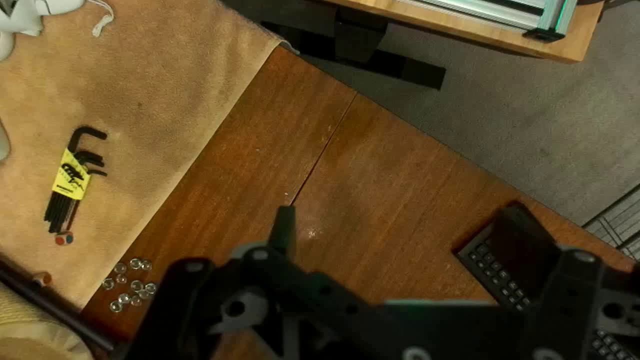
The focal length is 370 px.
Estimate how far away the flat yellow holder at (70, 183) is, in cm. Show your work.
Physical size ≈ 6.1 cm
Edge pixels: (66, 196), (78, 161)
Size in pixels = √((78 - 66)² + (196 - 161)²) = 37 px
Depth = focal length · physical size / size in pixels = 370 · 6.1 / 37 = 61.0 cm
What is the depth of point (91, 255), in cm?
64.1
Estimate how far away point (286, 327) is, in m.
0.097
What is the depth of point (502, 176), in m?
1.369
